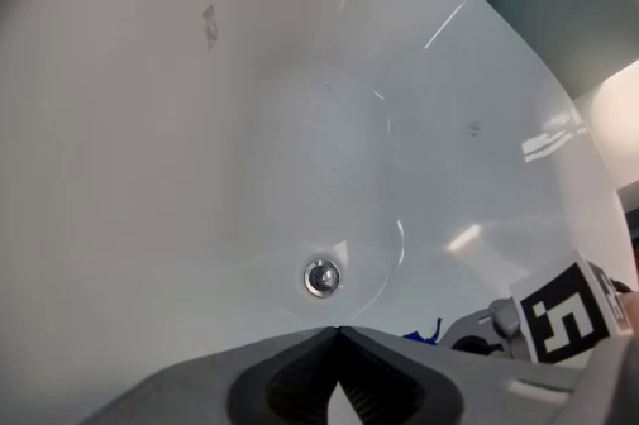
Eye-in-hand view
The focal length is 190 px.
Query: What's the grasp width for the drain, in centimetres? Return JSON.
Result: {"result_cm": 7}
